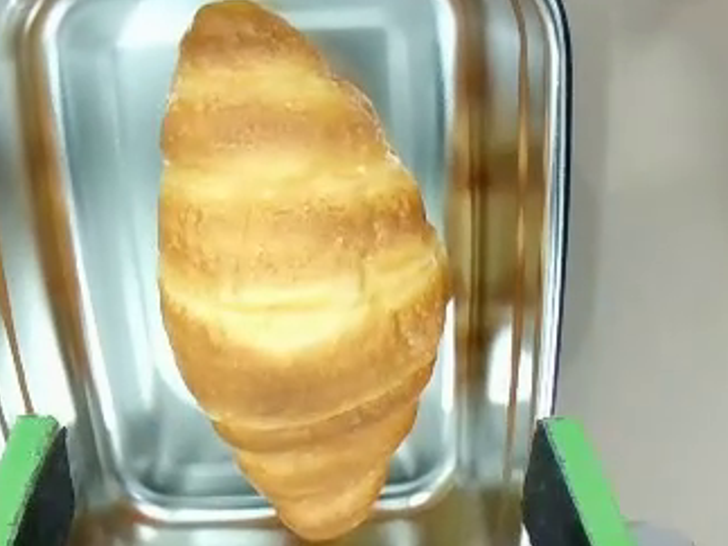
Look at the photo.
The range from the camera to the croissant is 17 centimetres.
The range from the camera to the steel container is 17 centimetres.
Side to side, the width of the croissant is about 7 centimetres.
